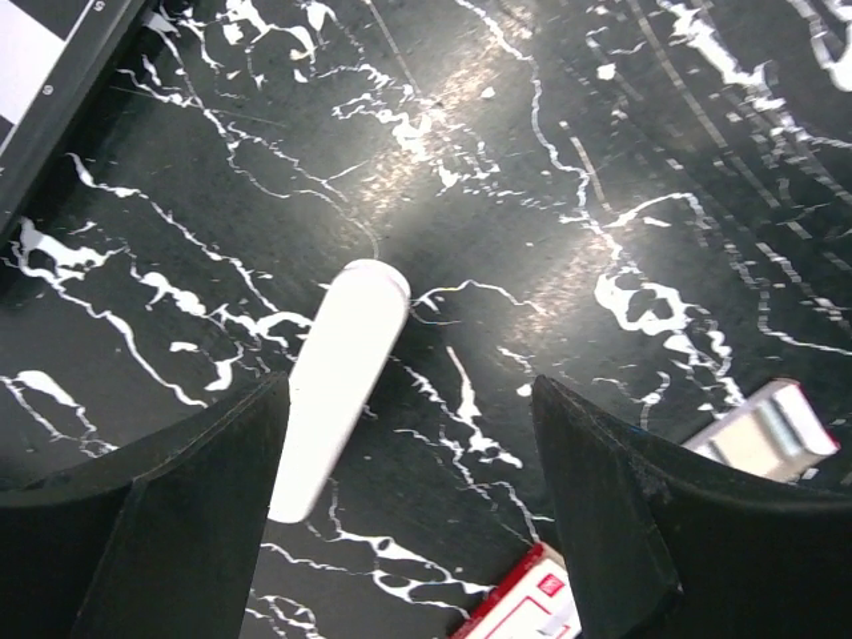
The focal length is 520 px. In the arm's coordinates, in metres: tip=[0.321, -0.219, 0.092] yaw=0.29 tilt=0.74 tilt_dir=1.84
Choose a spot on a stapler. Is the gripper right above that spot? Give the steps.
Stapler: at (340, 386)
Going straight down, the gripper lands at: (408, 341)
Offset right in the picture ≈ -0.023 m
Offset up in the picture ≈ -0.008 m
Picture right, in the arm's axes = (cos(yaw), sin(yaw)) = (cos(0.29), sin(0.29)) = (0.958, 0.286)
Picture up, in the arm's axes = (-sin(yaw), cos(yaw)) = (-0.286, 0.958)
Move = offset right × picture right + offset up × picture up = -0.023 × (0.958, 0.286) + (-0.008) × (-0.286, 0.958) = (-0.020, -0.014) m
Target = tip + move = (0.321, -0.219) + (-0.020, -0.014) = (0.301, -0.233) m
Distance to move = √((-0.020)² + (-0.014)²) = 0.024 m
Lined up (within 0.02 m)? 0.024 ≥ 0.02, so no
